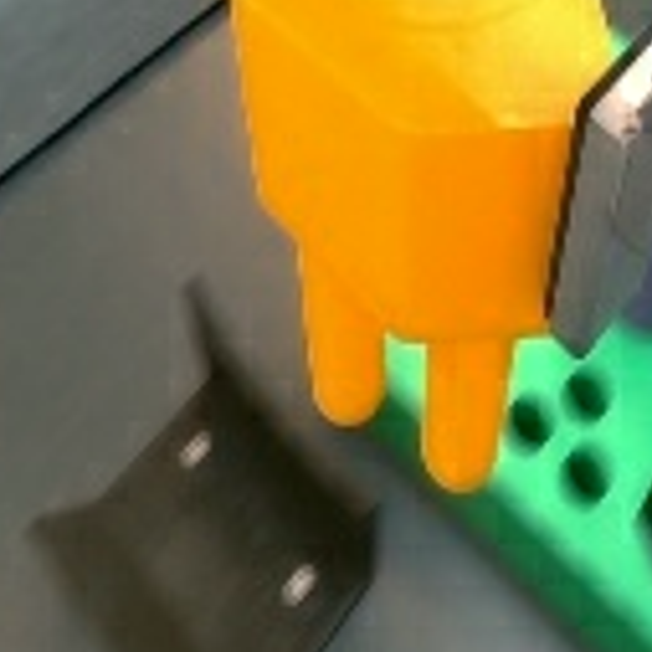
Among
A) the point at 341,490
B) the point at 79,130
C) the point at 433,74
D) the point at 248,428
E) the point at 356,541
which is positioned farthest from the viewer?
the point at 79,130

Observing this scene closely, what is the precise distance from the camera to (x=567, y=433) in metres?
0.367

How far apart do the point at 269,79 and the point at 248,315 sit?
1.053 feet

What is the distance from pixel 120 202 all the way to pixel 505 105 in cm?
40.4

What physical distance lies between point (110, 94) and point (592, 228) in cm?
46.3

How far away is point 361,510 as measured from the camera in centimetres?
34.0

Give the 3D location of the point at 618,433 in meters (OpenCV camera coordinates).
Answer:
(0.137, 0.038, 0.366)

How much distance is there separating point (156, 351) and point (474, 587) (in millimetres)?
196

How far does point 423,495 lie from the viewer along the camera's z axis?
1.348ft

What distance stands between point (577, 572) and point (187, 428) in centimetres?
20.2

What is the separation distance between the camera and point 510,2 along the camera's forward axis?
129mm

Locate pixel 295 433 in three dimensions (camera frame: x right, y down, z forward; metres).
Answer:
(-0.013, 0.036, 0.363)

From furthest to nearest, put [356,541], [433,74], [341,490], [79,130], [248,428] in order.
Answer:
[79,130] → [248,428] → [356,541] → [341,490] → [433,74]

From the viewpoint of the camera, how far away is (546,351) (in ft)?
1.267

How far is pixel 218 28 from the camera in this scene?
1.797 ft

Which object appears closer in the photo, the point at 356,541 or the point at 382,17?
the point at 382,17

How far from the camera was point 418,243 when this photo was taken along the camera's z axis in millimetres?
131

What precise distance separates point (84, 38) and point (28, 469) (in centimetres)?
21.0

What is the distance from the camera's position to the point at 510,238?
0.129 metres

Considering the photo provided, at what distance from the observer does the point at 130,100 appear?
0.524 metres

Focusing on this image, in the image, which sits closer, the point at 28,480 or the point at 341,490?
the point at 341,490

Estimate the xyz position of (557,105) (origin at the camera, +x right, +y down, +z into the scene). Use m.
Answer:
(0.034, -0.025, 0.116)

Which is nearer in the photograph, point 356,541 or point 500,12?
point 500,12
